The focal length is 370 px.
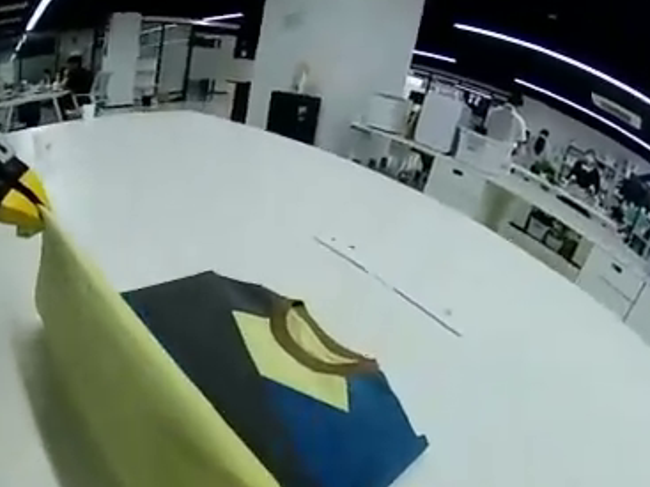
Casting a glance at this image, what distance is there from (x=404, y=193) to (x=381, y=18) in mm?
2593

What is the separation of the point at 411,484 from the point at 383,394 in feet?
0.327

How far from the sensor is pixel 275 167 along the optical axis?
1.031 meters

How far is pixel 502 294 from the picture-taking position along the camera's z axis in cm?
64.6

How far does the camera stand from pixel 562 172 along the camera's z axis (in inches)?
191.52

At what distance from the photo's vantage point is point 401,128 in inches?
107.04

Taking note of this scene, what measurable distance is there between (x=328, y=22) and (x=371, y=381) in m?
3.140

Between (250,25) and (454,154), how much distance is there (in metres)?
2.246

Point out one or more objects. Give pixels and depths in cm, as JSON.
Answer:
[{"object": "yellow sheet", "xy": [149, 399], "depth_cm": 12.4}]

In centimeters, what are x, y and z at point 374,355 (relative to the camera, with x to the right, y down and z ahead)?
(5.7, 12.2, 40.0)

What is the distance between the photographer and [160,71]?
5298mm

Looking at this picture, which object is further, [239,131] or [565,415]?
[239,131]

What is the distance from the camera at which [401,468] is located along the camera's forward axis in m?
0.263

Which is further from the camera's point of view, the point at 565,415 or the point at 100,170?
the point at 100,170

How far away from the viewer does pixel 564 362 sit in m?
0.501

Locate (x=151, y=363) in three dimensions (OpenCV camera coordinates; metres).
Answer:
(-0.068, 0.045, 0.129)

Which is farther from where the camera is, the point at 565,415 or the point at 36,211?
the point at 565,415

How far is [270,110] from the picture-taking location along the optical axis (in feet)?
9.479
